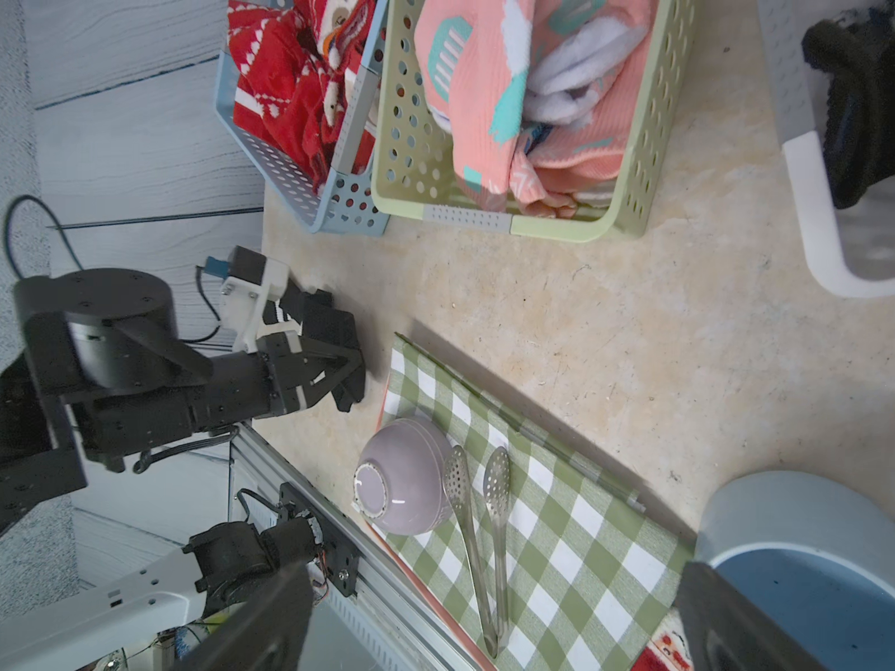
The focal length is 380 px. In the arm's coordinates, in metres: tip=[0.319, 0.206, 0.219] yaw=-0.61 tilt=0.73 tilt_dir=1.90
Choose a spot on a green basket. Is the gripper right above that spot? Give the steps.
Green basket: pixel (413, 180)
Where the gripper would land: (675, 421)
Error right in the image ≈ -0.203 m
Error up in the image ≈ 0.178 m
Image right, in the arm's axes = (cos(yaw), sin(yaw)) = (cos(-0.61), sin(-0.61)) = (0.820, -0.573)
Image up, in the arm's axes = (-sin(yaw), cos(yaw)) = (0.573, 0.820)
Move = error right * image right + error up * image up = -0.203 * (0.820, -0.573) + 0.178 * (0.573, 0.820) = (-0.064, 0.262) m
Target = tip + move = (0.319, 0.206) + (-0.064, 0.262) = (0.255, 0.468) m
Distance to move = sqrt((-0.064)^2 + 0.262^2) = 0.270 m
Lined up (within 0.02 m)? 0.270 >= 0.02, so no
